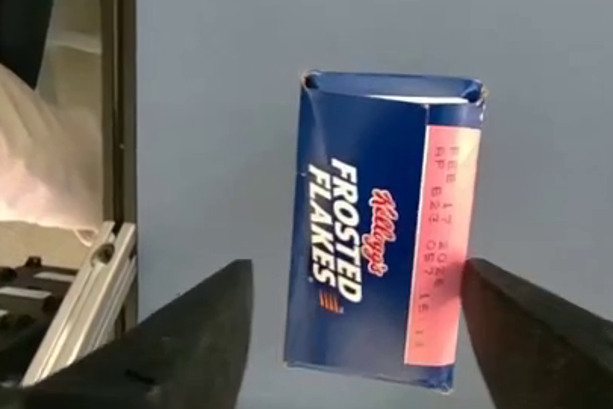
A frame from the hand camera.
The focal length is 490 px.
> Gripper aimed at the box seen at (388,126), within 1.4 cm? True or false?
False
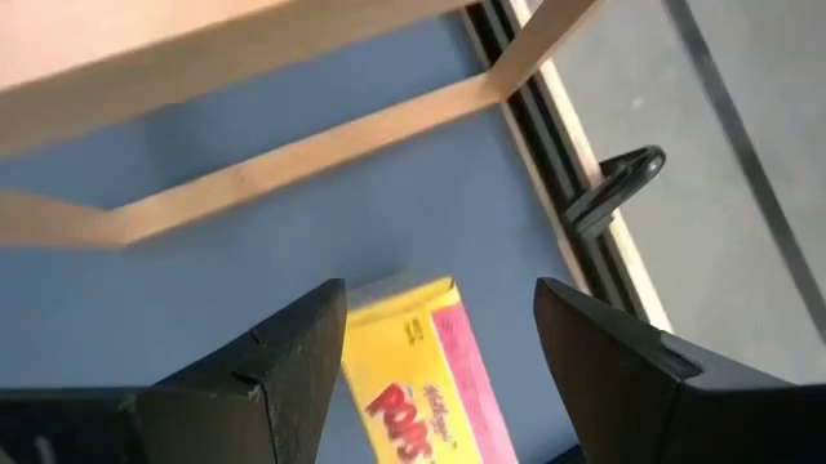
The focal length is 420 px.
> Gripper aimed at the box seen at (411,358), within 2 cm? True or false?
False
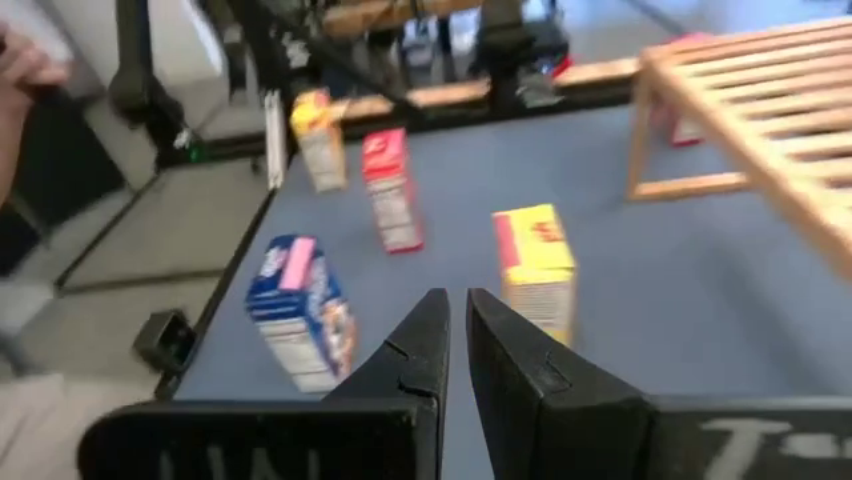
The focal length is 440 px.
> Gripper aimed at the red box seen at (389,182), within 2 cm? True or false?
False
